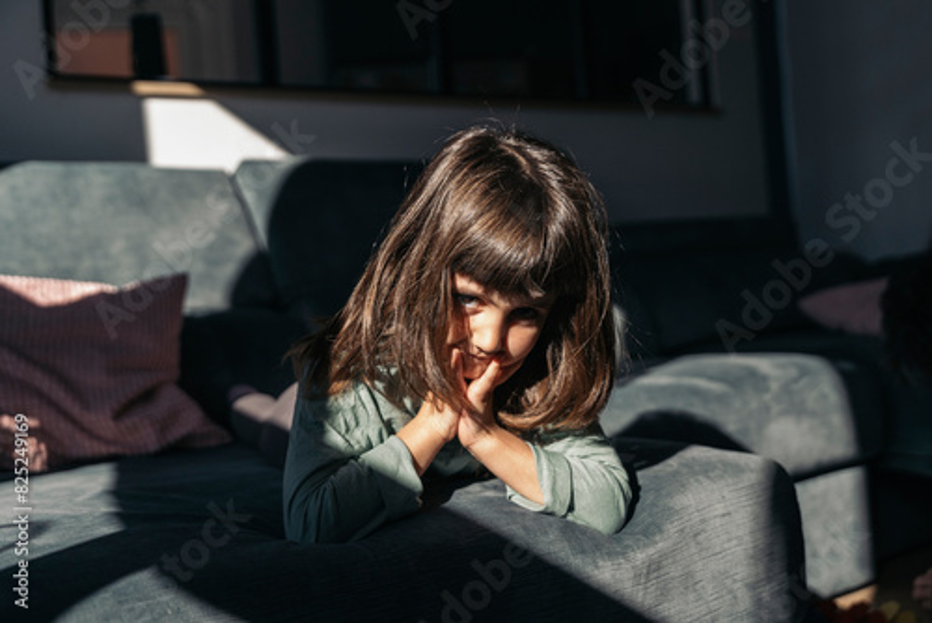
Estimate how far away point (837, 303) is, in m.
2.771
